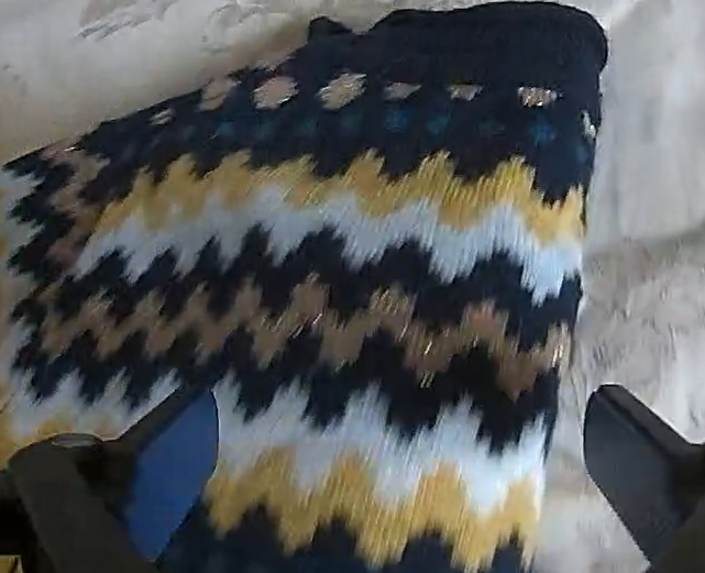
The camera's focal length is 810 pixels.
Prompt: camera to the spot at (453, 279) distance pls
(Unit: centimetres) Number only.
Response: 17.5

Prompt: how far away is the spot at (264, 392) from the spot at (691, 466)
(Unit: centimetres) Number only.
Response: 10.8

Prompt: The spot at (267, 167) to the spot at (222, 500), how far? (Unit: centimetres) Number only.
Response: 8.3

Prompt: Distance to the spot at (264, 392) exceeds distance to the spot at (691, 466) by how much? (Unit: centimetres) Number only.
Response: 8.9

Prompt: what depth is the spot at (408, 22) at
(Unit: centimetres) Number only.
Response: 21.6

